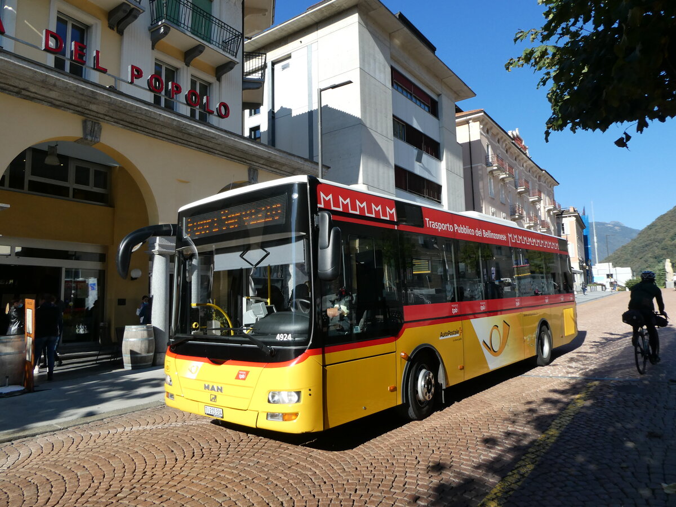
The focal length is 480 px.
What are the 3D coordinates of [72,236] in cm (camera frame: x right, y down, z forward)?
(-828, -52, 1484)

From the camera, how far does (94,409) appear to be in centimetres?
746

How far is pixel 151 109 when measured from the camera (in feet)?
38.3

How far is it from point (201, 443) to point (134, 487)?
51.4 inches

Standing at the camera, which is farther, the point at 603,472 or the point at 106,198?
the point at 106,198

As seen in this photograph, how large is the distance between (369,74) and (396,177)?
4.80 meters

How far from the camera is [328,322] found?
16.0 feet

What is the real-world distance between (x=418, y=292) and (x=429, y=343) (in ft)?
2.36

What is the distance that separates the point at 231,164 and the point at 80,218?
529 centimetres

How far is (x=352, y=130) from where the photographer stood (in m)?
20.1

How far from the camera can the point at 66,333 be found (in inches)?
579

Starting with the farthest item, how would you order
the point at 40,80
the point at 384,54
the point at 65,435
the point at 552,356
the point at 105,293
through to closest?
1. the point at 384,54
2. the point at 105,293
3. the point at 552,356
4. the point at 40,80
5. the point at 65,435

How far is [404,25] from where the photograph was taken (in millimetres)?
22141

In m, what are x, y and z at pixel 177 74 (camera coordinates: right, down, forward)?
(-4.92, -5.50, 14.58)

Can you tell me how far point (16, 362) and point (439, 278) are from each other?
770 cm

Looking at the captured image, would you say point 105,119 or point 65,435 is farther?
point 105,119

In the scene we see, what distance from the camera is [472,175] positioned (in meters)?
36.9

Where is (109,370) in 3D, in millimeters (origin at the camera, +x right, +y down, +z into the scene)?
(-5342, 2727, 11086)

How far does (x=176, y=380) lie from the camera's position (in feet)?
18.4

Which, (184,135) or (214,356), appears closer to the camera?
(214,356)

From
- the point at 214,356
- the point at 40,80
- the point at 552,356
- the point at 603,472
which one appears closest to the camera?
the point at 603,472

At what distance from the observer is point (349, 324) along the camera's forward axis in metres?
5.16

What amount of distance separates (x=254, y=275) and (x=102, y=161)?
12.9 meters
